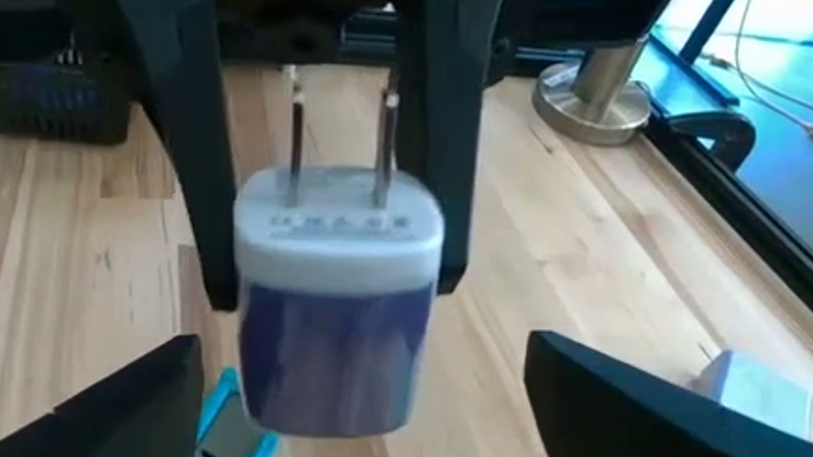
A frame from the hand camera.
Input: How do I reposition the tool tip sideways and up or down so it's aimed at the blue clock?
Output: Left 46 mm, down 108 mm.
Input: remaining end effector advance to the blue clock?
Output: Roughly 109 mm.
